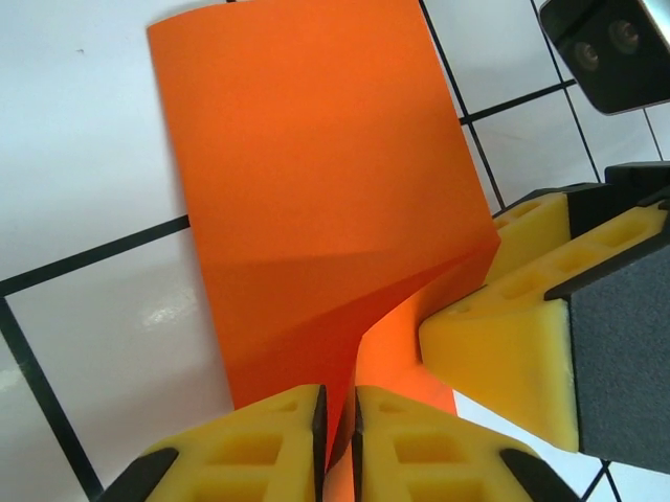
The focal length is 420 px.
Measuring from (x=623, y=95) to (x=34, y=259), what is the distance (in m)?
0.18

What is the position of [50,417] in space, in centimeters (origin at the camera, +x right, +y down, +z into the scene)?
(-7.3, 4.2, 10.6)

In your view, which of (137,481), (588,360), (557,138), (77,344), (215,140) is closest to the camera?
(137,481)

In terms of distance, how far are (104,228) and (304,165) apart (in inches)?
2.56

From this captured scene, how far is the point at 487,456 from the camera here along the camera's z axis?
0.06 metres

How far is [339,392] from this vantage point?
0.14 meters

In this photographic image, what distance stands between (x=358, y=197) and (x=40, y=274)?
0.316 feet

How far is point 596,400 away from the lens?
8.5cm

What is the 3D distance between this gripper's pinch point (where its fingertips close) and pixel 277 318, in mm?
47

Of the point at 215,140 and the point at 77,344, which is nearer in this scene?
the point at 77,344

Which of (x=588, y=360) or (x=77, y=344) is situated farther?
(x=77, y=344)

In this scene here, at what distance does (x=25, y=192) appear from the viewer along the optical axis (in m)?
0.11

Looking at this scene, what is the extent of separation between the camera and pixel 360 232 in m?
0.14

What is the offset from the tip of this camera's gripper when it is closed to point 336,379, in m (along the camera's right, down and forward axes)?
(0.000, 0.008, 0.045)

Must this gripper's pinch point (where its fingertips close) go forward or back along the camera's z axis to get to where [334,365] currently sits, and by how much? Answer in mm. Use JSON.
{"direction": "forward", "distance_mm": 45}

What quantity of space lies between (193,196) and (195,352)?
0.05 m

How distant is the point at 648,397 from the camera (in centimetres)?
8.4

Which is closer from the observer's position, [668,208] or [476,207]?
[668,208]

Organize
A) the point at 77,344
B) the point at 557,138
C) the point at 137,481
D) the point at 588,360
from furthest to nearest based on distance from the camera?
the point at 557,138, the point at 77,344, the point at 588,360, the point at 137,481

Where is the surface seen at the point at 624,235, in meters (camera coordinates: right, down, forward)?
(0.068, -0.004, 0.096)

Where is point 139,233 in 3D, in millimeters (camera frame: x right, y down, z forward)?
(-57, -6, 123)

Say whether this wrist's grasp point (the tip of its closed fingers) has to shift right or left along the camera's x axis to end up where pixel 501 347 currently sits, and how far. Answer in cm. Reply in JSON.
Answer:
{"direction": "right", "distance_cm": 3.8}

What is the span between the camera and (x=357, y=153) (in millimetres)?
146

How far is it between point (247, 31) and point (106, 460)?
0.456ft

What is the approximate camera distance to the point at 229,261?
13.1cm

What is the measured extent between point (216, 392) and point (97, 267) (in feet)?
0.17

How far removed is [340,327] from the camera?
139 mm
